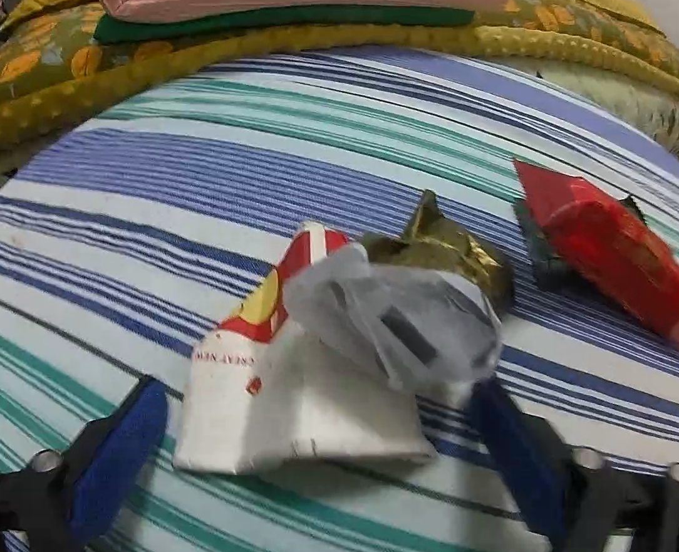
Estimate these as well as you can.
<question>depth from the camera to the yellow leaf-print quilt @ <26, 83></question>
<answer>0.182 metres.</answer>
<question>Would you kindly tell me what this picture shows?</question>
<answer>It shows a gripper over a striped cloth scattered with crumpled wrappers and packaging, with folded patterned fabric behind them.</answer>
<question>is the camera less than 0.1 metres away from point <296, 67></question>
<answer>No.</answer>
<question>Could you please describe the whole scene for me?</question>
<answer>Several crumpled wrappers and pieces of packaging lie on a cloth with blue, green and white stripes, including a white and red one, a translucent one, a gold one and a bright red one. Folded fabric, some of it with a yellow and green leafy pattern, is piled at the back. The two dark and blue fingers of a gripper reach in from the lower corners.</answer>
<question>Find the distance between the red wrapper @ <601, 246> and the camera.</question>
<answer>0.119 metres.</answer>
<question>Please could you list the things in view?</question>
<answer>A striped cloth, a white and red packet, a translucent crumpled piece, a gold wrapper, a red wrapper, a dark piece beneath it, folded fabrics and two gripper fingers.</answer>
